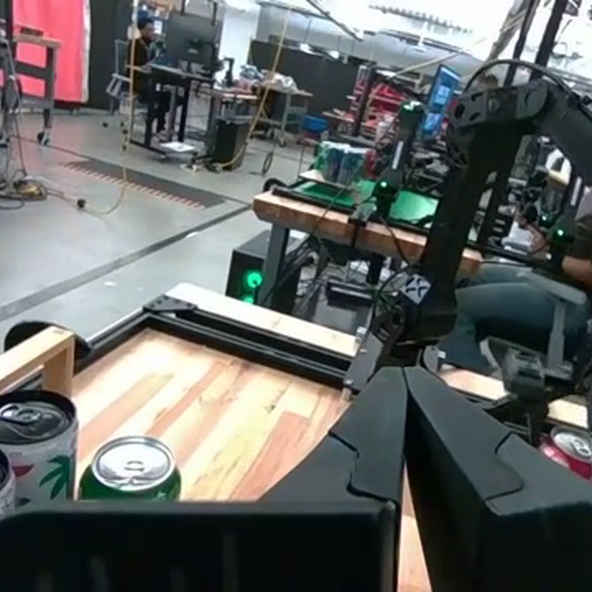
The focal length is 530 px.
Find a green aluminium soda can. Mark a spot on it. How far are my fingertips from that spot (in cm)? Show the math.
Where the fingertips would meet: pixel (406, 393), depth: about 11.0 cm
Green aluminium soda can: pixel (132, 471), depth: about 34.7 cm
Forward = object depth - fingertip depth = 34.7 - 11.0 = 23.7 cm
Right of the fingertips: about -15.7 cm
Down from the fingertips: about 9.3 cm
Straight-line distance = sqrt(forward^2 + right^2 + down^2) = sqrt(23.7^2 + (-15.7)^2 + 9.3^2) = 29.9 cm
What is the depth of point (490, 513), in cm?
5.6
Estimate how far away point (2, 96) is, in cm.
383.7
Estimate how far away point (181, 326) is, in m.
0.784
